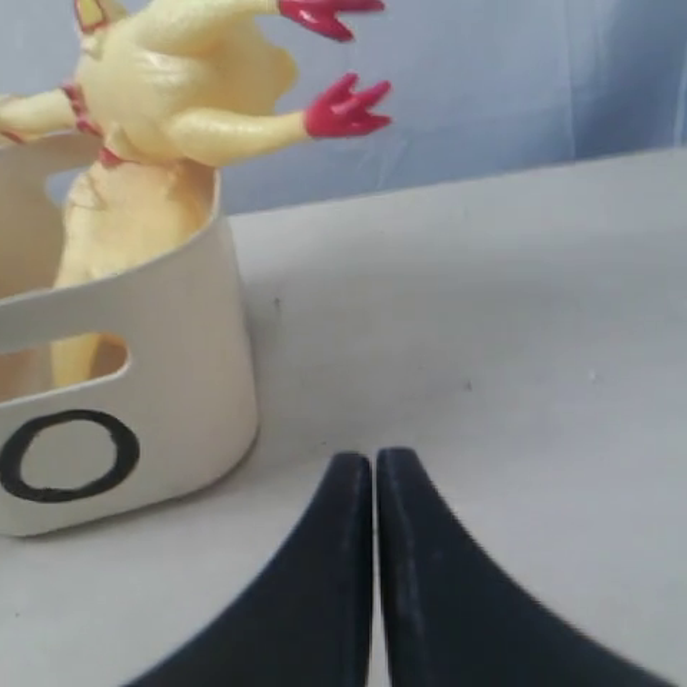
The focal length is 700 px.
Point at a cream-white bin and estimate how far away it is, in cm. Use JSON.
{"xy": [179, 408], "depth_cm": 35.3}
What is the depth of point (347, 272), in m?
0.575
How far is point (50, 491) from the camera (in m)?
0.359
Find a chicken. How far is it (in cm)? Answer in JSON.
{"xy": [179, 82], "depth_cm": 37.0}
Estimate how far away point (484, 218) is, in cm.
62.5
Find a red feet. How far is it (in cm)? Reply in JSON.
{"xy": [338, 113], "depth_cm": 30.2}
